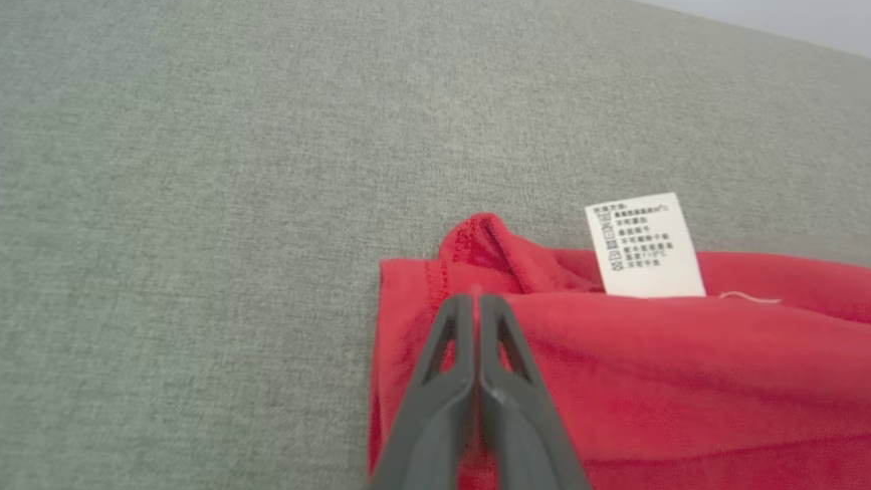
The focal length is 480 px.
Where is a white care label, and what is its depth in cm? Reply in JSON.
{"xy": [640, 233], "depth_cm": 13.8}
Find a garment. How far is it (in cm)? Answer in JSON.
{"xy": [837, 437], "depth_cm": 13.9}
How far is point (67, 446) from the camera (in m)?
0.108
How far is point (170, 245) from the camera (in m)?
0.136
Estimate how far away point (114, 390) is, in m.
0.115
